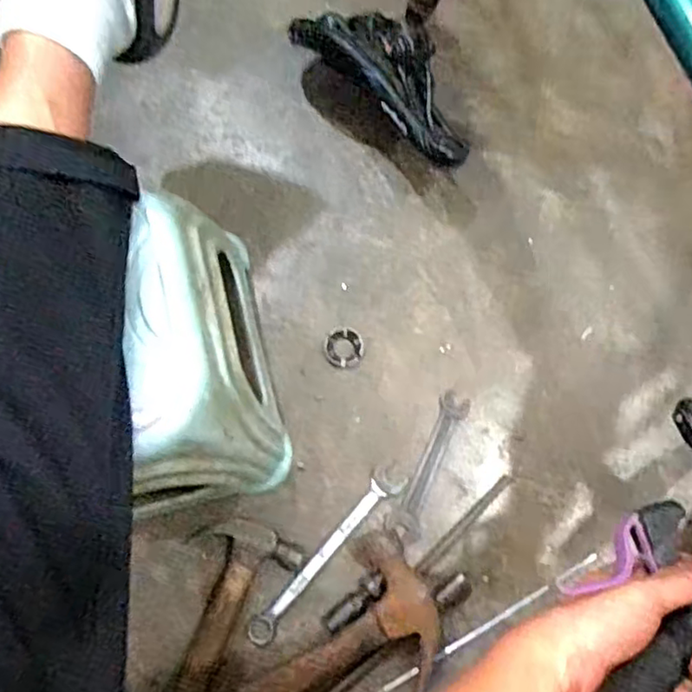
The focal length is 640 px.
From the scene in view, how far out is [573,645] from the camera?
0.402 meters

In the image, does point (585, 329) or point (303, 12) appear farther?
point (303, 12)

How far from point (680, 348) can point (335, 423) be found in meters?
0.380

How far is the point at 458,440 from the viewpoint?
2.158 ft

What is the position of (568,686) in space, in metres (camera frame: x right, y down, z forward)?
(0.136, 0.207, 0.391)

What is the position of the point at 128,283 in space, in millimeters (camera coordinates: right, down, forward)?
(-155, -44, 457)

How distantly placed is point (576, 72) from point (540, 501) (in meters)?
0.499

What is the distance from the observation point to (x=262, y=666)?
60.1 centimetres

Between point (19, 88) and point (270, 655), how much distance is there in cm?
51.7

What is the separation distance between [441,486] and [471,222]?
292 millimetres

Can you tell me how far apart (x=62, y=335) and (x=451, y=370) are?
1.295 feet

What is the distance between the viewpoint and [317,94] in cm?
74.0

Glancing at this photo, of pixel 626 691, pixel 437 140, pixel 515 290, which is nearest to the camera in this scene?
pixel 626 691

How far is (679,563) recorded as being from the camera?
0.432m

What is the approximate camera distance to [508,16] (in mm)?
775

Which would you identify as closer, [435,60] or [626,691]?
[626,691]

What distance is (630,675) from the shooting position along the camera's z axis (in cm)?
39.9

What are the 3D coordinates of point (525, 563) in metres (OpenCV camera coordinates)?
(0.178, 0.216, 0.638)

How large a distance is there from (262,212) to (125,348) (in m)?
0.322

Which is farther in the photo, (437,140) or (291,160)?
(291,160)

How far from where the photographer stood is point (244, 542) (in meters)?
0.618

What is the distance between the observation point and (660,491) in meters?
0.651

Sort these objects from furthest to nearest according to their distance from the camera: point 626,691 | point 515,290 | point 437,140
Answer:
point 515,290
point 437,140
point 626,691
